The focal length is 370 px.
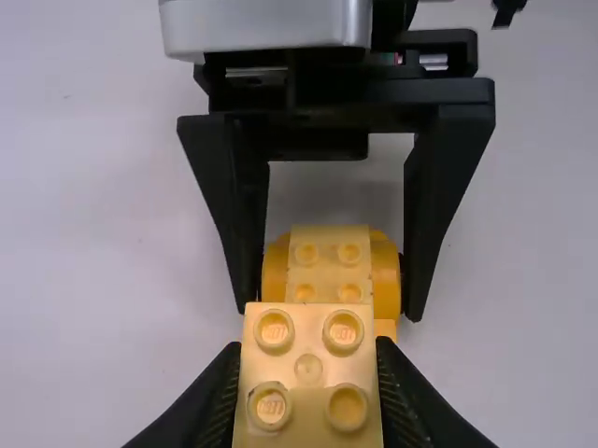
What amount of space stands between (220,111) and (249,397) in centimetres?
9.5

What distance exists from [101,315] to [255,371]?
0.127 meters

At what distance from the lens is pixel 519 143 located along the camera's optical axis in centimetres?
21.1

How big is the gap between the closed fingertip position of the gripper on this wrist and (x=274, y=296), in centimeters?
4.7

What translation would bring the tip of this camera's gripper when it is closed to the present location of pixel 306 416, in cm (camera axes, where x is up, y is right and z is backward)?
(-0.8, -0.1, 1.4)

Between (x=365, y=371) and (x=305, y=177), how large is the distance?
0.142 metres

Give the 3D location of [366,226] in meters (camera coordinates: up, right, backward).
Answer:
(0.001, 0.024, -0.146)

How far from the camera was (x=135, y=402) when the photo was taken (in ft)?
0.506

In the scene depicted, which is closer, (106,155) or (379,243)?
(379,243)

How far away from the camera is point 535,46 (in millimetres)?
256

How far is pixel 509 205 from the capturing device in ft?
0.621

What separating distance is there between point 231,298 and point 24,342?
0.101 metres

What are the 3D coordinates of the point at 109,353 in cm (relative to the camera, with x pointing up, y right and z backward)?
(-5.8, -9.1, -16.7)

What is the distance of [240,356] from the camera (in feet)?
0.284

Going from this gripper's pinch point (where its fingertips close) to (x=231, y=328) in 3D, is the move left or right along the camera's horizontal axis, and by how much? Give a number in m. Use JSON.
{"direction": "left", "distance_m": 0.035}

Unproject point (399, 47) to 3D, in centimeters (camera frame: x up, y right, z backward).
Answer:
(6.0, 3.1, -12.1)

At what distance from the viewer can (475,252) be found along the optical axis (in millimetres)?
177

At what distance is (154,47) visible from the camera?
30.0 cm

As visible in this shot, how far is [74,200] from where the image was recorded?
0.719 feet

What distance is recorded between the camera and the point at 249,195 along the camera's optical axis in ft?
0.476

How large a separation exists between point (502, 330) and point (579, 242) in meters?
0.063

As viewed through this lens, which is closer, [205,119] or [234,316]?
[205,119]

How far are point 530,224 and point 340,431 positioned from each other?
155 mm

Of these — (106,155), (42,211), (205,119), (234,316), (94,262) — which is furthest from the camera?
(106,155)

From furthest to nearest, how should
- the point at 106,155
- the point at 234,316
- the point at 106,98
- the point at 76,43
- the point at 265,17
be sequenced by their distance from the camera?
the point at 76,43 > the point at 106,98 > the point at 106,155 > the point at 234,316 > the point at 265,17

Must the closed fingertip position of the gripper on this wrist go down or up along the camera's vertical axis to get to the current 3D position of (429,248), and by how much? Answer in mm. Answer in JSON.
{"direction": "up", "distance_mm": 27}

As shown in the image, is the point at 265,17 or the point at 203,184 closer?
the point at 265,17
